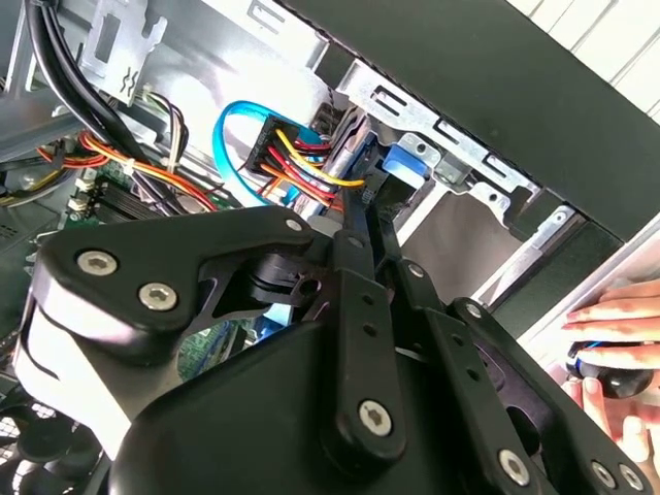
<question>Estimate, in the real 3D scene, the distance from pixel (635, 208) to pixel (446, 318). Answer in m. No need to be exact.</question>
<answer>0.10 meters</answer>
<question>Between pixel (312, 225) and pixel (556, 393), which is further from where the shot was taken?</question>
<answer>pixel (312, 225)</answer>
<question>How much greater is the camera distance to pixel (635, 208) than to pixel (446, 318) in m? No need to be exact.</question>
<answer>0.05 meters</answer>
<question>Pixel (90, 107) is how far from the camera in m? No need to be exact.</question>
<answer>0.21 meters</answer>
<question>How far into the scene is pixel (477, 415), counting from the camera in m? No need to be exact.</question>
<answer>0.07 meters</answer>
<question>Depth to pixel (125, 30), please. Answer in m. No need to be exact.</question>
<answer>0.23 meters</answer>
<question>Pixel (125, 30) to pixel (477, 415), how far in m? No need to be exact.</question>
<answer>0.26 meters</answer>
